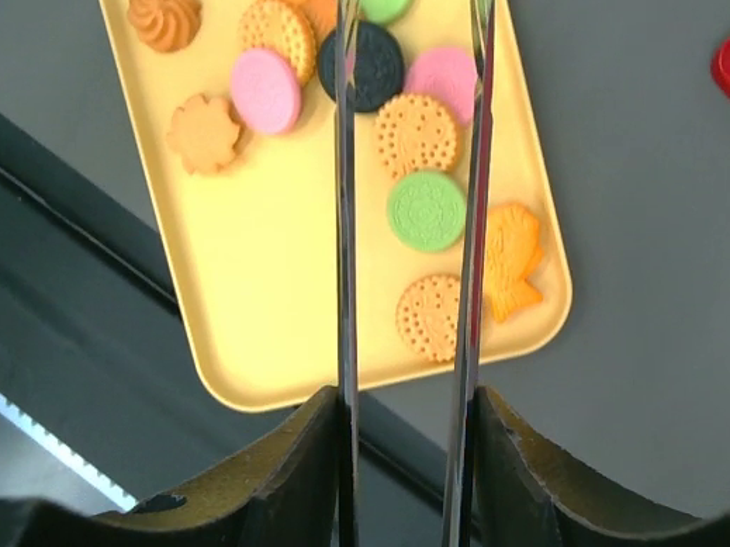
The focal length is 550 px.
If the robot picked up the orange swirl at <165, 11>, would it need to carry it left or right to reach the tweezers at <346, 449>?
right
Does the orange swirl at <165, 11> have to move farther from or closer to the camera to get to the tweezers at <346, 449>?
closer
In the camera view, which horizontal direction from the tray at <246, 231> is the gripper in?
right
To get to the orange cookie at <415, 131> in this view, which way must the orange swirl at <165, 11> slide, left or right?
right
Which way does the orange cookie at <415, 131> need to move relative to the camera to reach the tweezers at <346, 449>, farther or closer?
closer
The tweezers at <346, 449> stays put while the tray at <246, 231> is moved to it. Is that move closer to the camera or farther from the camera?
closer
